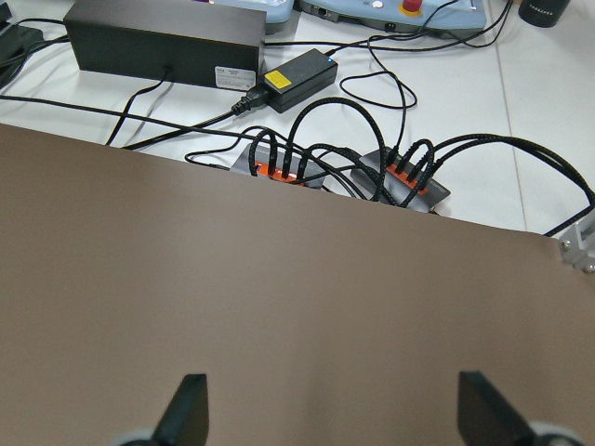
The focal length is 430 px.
Q: how far away is pixel (42, 407) from pixel (154, 85)
I need it in inches.
A: ~15.4 inches
Q: What is the distance between pixel (278, 335) and pixel (109, 373), measured point to point (inches)?
A: ~4.3 inches
Q: 7 inches: is pixel (92, 184) farther than that from the camera?
A: yes
